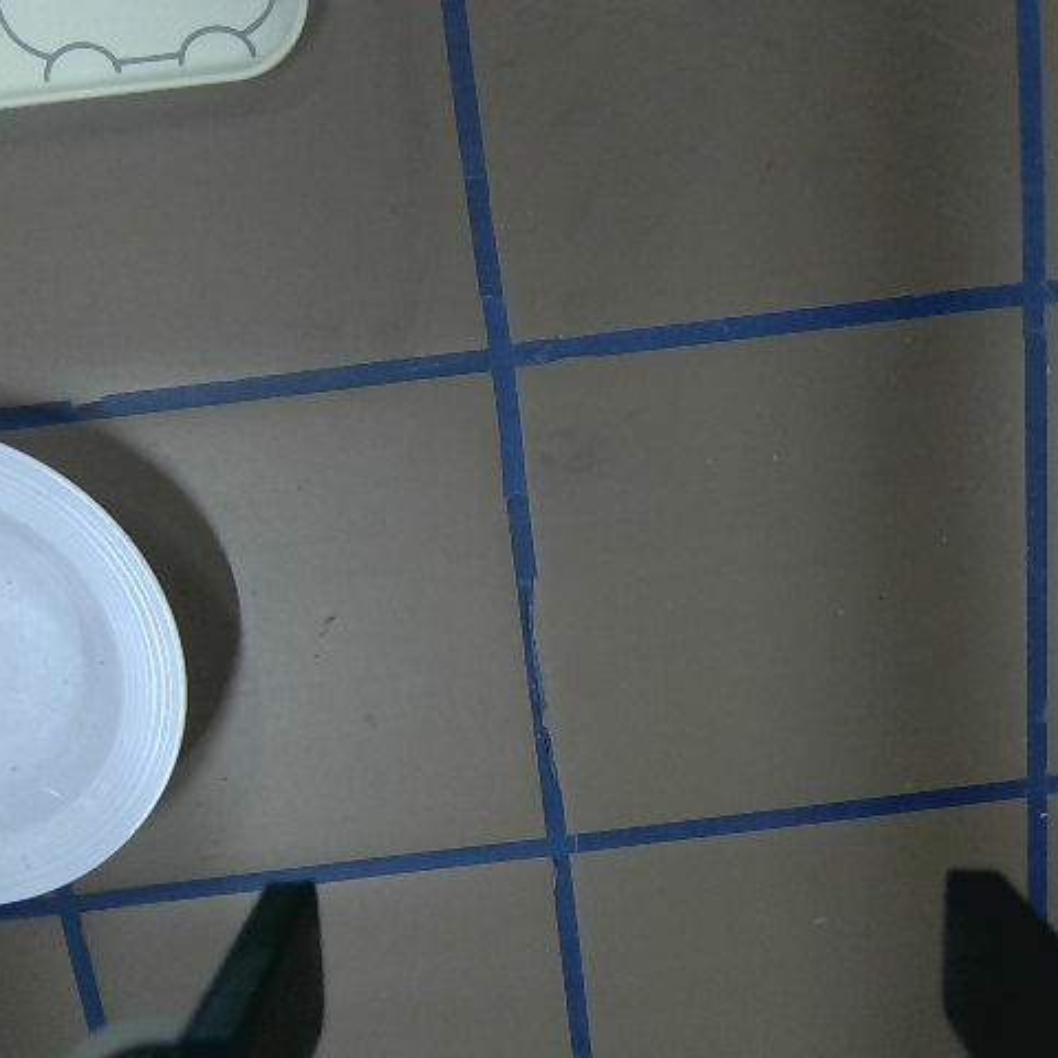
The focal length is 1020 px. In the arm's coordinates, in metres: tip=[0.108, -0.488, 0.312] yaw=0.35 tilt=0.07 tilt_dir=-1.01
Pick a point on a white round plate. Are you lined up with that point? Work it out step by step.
White round plate: at (12, 677)
Spot straight below the gripper: (567, 546)
Gap right in the picture ≈ -0.257 m
Gap up in the picture ≈ -0.057 m
Picture right, in the arm's axes = (cos(yaw), sin(yaw)) = (cos(0.35), sin(0.35)) = (0.939, 0.343)
Picture up, in the arm's axes = (-sin(yaw), cos(yaw)) = (-0.343, 0.939)
Move = gap right × picture right + gap up × picture up = -0.257 × (0.939, 0.343) + (-0.057) × (-0.343, 0.939) = (-0.222, -0.142) m
Goal = tip + move = (0.108, -0.488) + (-0.222, -0.142) = (-0.114, -0.630) m
Length of the move = √((-0.222)² + (-0.142)²) = 0.264 m
Lined up (within 0.02 m)? 0.264 ≥ 0.02, so no
